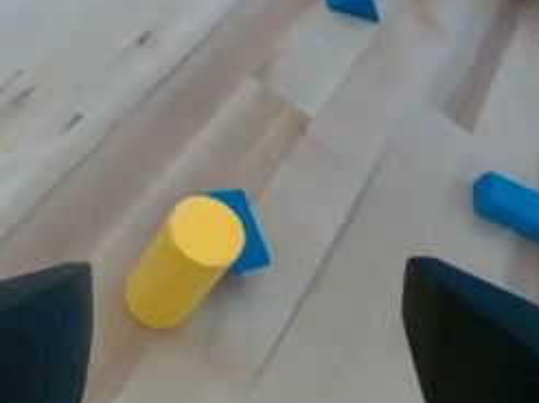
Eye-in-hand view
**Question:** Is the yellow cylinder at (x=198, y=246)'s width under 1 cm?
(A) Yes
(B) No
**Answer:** (B)

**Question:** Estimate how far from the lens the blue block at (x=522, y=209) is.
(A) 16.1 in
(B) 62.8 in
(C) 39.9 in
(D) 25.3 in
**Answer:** (A)

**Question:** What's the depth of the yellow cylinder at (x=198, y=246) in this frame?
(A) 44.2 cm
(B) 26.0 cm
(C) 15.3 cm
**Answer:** (B)

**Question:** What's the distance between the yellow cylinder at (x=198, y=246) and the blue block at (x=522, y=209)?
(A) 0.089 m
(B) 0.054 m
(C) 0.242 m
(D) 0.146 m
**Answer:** (C)

